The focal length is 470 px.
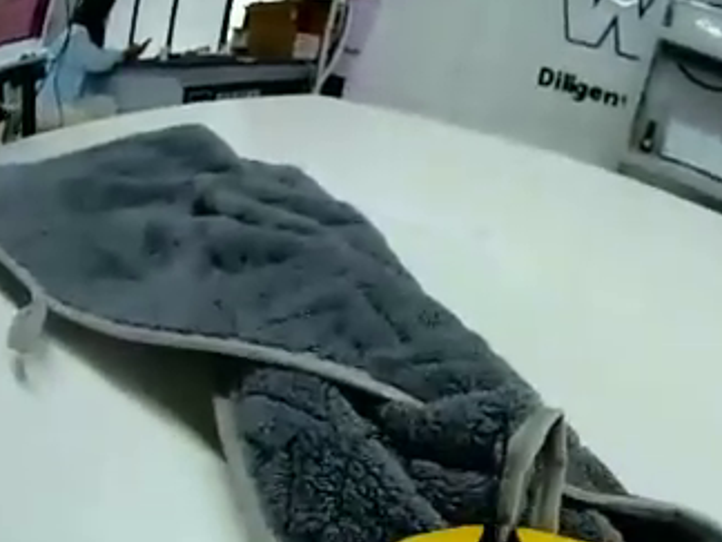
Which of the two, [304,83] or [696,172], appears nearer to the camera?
[696,172]

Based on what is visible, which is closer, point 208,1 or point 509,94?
point 509,94

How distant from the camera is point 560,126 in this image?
2.324 meters

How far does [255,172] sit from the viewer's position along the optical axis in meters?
0.312

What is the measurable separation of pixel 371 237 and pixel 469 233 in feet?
0.484

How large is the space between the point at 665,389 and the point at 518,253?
0.167m

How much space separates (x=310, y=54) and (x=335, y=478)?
129.21 inches

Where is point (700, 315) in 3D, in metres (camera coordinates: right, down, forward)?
(0.255, 0.030, 0.289)

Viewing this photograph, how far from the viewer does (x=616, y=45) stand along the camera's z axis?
201.7cm

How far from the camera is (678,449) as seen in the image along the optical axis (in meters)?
0.164

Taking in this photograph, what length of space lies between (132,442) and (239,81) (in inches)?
98.91

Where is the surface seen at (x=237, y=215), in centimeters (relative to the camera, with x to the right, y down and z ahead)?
(-6.9, -3.1, 25.4)

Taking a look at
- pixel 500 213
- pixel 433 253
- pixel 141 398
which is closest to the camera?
pixel 141 398

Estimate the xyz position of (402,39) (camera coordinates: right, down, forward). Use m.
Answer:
(0.168, -1.366, 2.546)

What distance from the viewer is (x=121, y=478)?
13.8cm

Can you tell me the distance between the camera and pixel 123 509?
127mm

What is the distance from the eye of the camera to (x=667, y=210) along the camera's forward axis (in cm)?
60.2

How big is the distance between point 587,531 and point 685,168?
218.5cm

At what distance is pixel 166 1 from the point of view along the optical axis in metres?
4.357

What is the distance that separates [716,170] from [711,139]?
0.497 feet

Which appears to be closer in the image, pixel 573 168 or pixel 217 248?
pixel 217 248

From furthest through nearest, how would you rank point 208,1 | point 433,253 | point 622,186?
1. point 208,1
2. point 622,186
3. point 433,253

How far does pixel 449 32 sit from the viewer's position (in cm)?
243.2
